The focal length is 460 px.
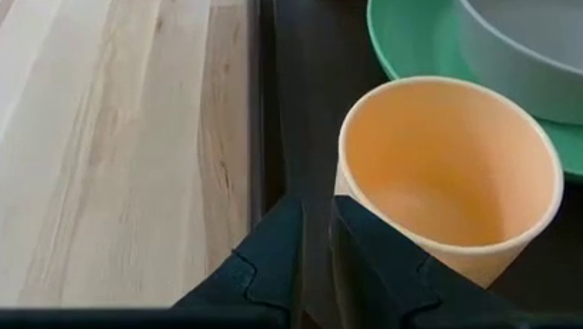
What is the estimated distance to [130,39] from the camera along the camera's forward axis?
370 mm

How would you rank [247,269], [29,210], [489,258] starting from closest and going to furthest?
[247,269]
[489,258]
[29,210]

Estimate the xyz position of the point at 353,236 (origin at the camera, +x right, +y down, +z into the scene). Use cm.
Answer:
(1.1, 1.3, 8.5)

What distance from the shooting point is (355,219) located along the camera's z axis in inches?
3.63

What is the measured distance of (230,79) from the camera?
34.1 centimetres

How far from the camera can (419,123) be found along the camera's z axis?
226mm

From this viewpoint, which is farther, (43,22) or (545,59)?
(43,22)

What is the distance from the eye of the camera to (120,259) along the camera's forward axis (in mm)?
259

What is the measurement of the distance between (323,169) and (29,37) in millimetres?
273

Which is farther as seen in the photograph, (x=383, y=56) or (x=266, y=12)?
(x=266, y=12)

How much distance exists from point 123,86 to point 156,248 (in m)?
0.14

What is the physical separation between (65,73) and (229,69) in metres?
0.13

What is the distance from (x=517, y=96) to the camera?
284 mm

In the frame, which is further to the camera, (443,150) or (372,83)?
(372,83)

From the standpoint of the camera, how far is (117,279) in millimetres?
253

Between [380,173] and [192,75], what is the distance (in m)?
0.17

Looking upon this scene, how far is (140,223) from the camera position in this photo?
272mm

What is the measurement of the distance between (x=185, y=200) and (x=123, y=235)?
40 millimetres

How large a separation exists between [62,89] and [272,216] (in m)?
0.30

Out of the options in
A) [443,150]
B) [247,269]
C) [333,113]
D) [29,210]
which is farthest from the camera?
[333,113]

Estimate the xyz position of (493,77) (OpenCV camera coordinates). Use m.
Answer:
(0.126, -0.054, 0.289)

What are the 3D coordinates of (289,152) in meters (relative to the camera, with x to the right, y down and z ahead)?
(-0.002, -0.008, 0.300)

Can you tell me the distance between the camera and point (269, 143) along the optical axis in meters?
0.29
